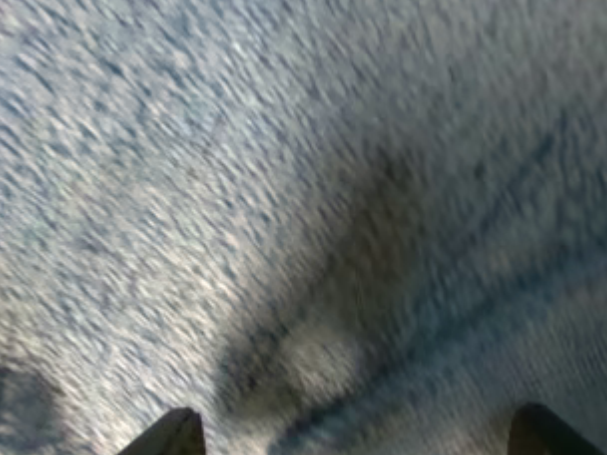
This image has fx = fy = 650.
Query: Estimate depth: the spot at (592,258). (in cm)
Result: 9.0 cm
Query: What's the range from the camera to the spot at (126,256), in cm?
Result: 10.3 cm
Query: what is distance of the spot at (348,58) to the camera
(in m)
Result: 0.085 m
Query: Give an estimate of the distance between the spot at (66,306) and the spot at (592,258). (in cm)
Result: 8.2 cm
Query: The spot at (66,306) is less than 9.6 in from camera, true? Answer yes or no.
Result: Yes
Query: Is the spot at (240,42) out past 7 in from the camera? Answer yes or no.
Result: No
